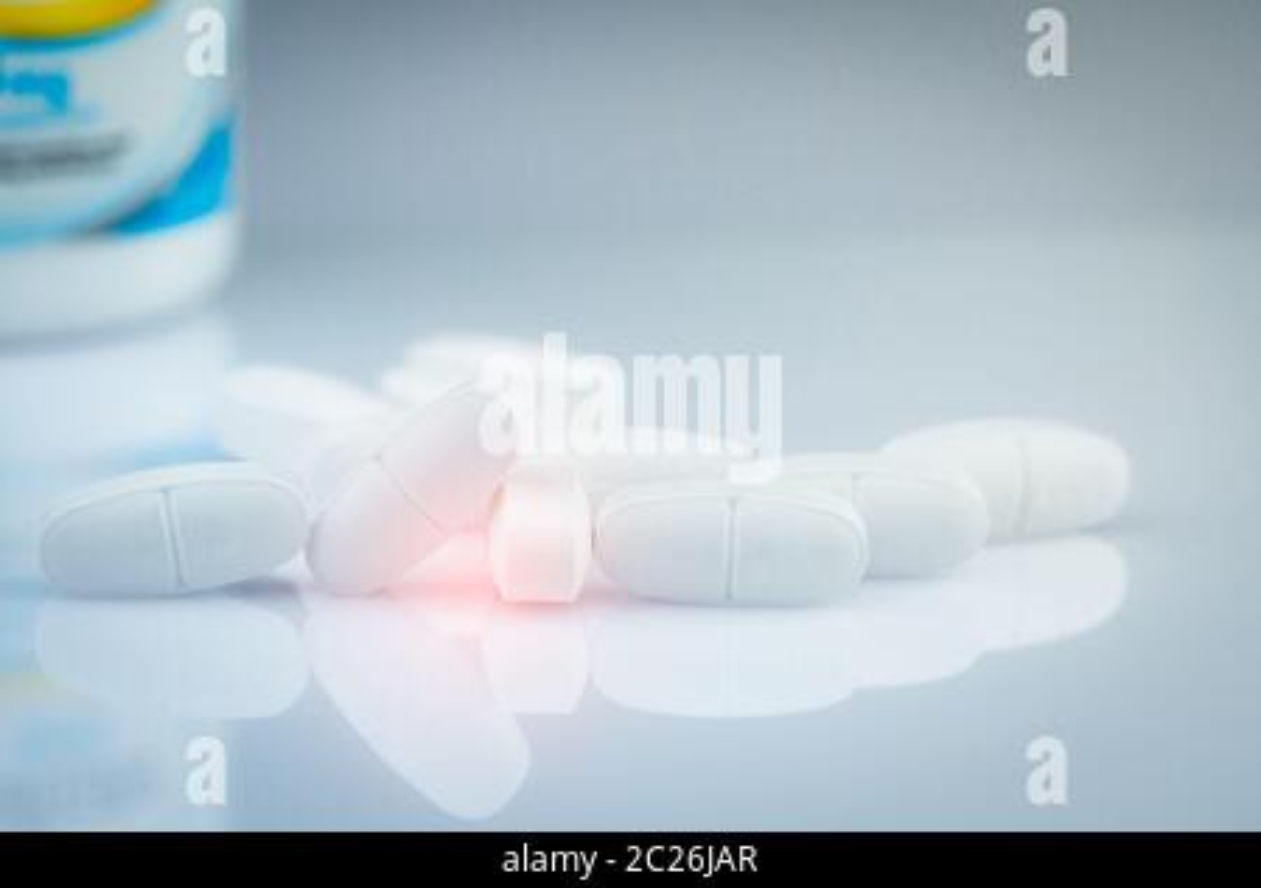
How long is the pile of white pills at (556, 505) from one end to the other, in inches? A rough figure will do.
Around 3 in

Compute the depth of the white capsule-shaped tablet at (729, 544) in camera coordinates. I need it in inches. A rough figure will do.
Around 10 in

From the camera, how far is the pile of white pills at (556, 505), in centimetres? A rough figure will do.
Around 25 cm

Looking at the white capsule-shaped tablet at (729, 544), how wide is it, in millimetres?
Around 8 mm

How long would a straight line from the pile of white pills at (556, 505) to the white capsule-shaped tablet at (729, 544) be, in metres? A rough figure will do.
Around 0.01 m

